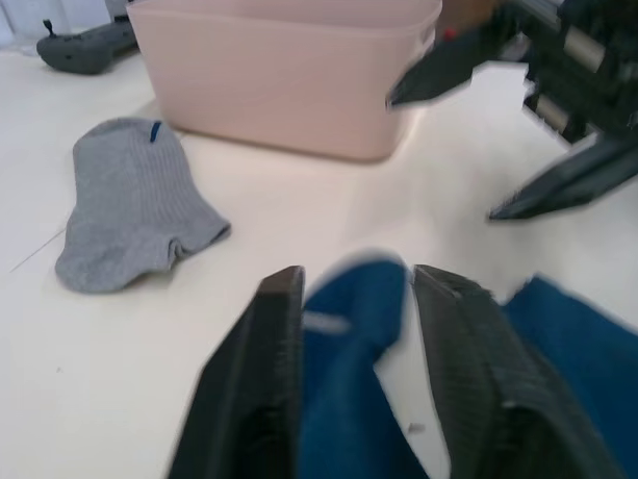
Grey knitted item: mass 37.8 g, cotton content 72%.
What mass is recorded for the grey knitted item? 37.8 g
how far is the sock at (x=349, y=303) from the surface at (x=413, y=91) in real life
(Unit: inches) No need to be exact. 4in
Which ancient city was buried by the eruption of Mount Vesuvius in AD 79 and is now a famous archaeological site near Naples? Pompeii
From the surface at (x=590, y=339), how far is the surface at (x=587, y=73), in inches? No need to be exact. 4in
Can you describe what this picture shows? Dark gripper fingers are positioned around blue fabric, with a grey sock, a pale pink bin and a second dark gripper nearby.
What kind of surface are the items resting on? They are resting on a smooth, pale, off-white surface.
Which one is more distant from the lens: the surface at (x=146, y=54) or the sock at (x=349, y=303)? The surface at (x=146, y=54)
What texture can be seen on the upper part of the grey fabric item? It has a ribbed knit texture with fine parallel lines.
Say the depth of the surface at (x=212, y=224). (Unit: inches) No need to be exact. 10in
